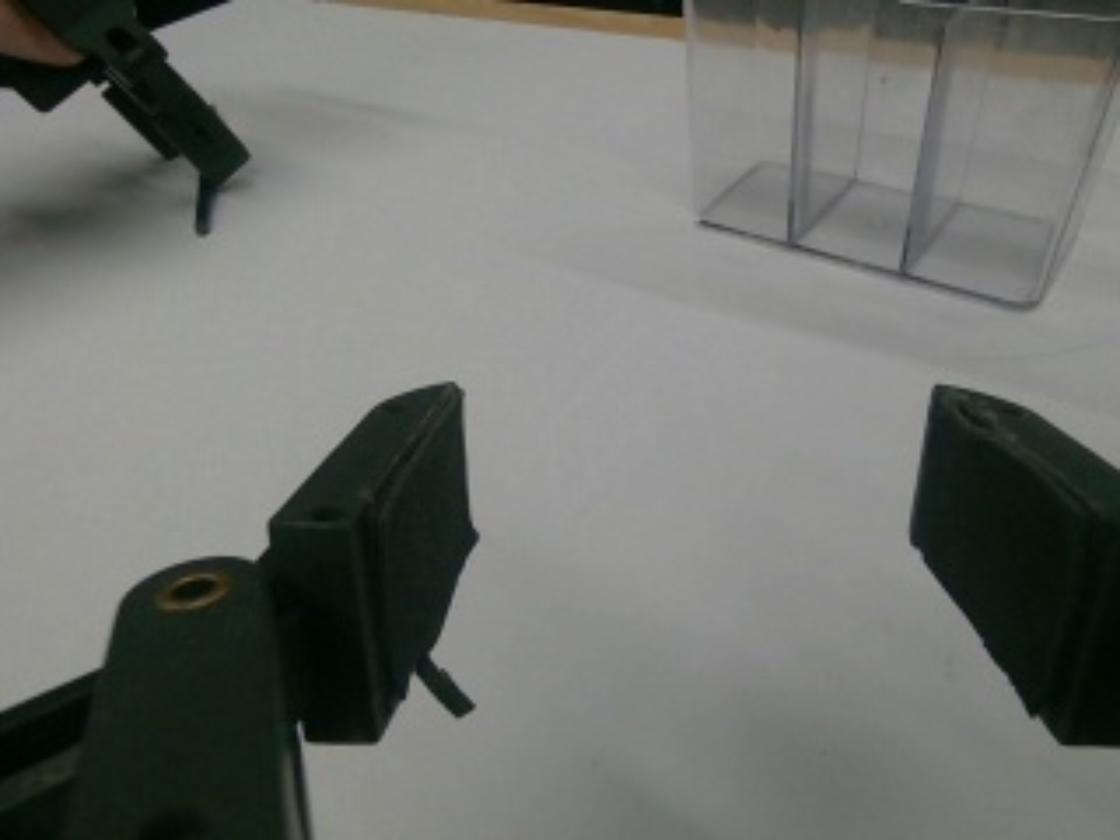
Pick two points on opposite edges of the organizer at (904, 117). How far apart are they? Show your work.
True size ≈ 12.6 cm
Edges: (694, 154), (1100, 154)
Apparent size = 1100 - 694 = 406 px
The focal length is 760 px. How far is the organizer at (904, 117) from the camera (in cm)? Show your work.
Distance from the camera = focal length · true size / apparent size = 760 · 12.6 / 406 = 23.6 cm
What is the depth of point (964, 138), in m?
0.212
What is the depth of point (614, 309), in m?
0.261
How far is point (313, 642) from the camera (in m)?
0.072
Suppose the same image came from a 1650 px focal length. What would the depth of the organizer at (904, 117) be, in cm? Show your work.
Distance from the camera = focal length · true size / apparent size = 1650 · 12.6 / 406 = 51.2 cm
